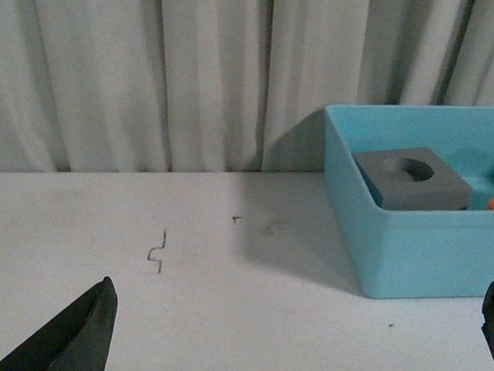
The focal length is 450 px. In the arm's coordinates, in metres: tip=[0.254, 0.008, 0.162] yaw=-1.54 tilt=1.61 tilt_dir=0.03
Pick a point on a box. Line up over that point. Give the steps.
Box: at (455, 247)
Where the gripper would land: below the image
Offset right in the image ≈ 0.170 m
Offset up in the image ≈ 0.234 m
Image right, in the arm's axes = (cos(yaw), sin(yaw)) = (cos(-1.54), sin(-1.54)) = (0.031, -1.000)
Image up, in the arm's axes = (-sin(yaw), cos(yaw)) = (1.000, 0.031)
Move = offset right × image right + offset up × image up = 0.170 × (0.031, -1.000) + 0.234 × (1.000, 0.031) = (0.239, -0.163) m
Goal = tip + move = (0.254, 0.008) + (0.239, -0.163) = (0.493, -0.155) m
Distance to move = √(0.239² + (-0.163)²) = 0.289 m
Lined up to begin with (within 0.02 m)? 0.289 ≥ 0.02, so no
